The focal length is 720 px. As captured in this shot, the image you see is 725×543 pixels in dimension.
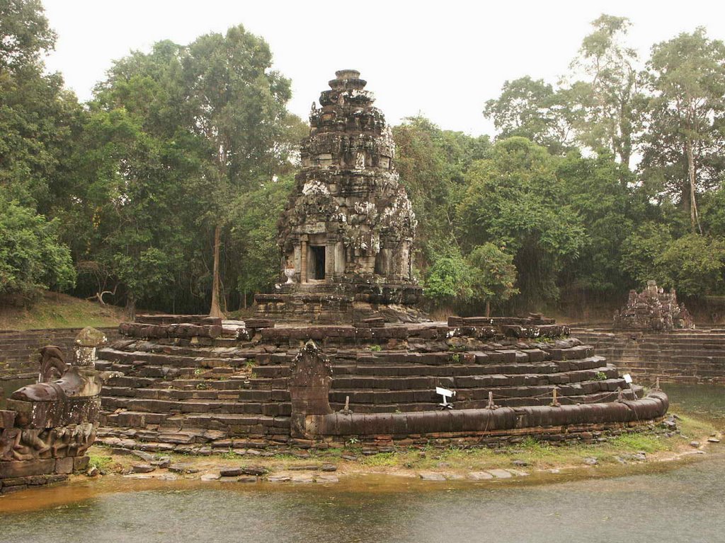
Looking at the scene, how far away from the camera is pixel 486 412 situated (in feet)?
39.8

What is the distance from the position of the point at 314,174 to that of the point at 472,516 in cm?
1242

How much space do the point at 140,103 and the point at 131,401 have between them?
27618mm

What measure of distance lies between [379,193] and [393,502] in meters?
11.4

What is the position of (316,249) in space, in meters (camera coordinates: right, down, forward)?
(-1.25, -0.58, 19.42)

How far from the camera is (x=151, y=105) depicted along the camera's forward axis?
1396 inches

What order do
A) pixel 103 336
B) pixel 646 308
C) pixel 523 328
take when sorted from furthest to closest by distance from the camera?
pixel 646 308, pixel 523 328, pixel 103 336

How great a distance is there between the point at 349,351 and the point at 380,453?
2.42 meters

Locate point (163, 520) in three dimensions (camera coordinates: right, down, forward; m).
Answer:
(-2.21, 2.78, 8.02)

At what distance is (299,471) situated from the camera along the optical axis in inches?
412

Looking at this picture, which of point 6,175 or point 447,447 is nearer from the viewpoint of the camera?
point 447,447

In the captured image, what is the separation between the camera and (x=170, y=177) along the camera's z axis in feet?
115

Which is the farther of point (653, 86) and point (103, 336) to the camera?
point (653, 86)

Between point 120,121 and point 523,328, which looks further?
point 120,121

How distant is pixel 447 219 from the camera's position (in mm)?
37188

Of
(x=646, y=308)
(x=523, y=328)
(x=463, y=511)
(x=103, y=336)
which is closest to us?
(x=463, y=511)

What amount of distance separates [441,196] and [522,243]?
4993 mm

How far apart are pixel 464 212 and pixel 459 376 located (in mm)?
24726

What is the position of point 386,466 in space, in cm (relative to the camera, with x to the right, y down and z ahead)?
(36, 295, 1084)

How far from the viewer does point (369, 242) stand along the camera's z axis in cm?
1861

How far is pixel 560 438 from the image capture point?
12.5 meters

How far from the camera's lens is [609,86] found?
41.9 meters

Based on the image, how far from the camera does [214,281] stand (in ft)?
116
